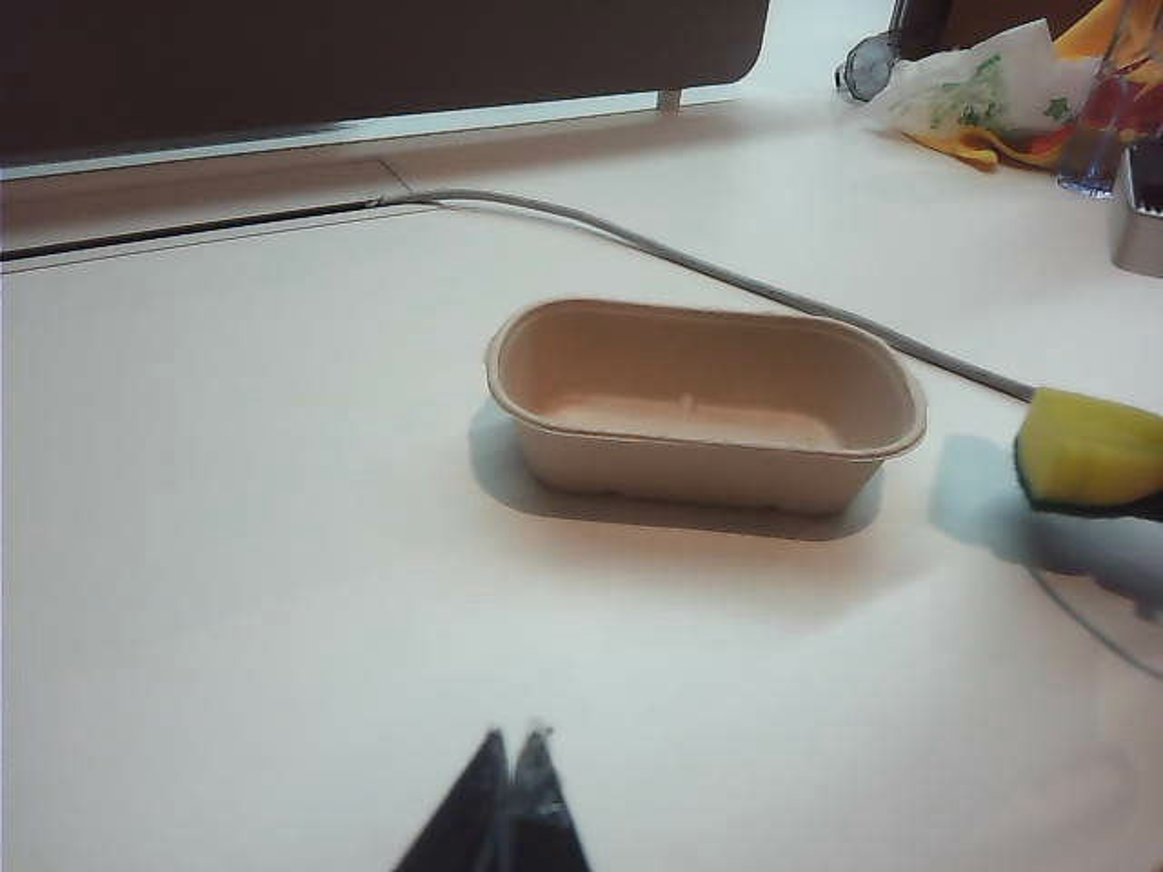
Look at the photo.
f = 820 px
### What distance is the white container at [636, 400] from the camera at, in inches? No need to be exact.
16 in

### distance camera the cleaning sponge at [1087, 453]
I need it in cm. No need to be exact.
32 cm

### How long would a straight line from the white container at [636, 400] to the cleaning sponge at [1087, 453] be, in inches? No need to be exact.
8 in

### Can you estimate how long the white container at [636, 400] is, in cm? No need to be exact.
18 cm

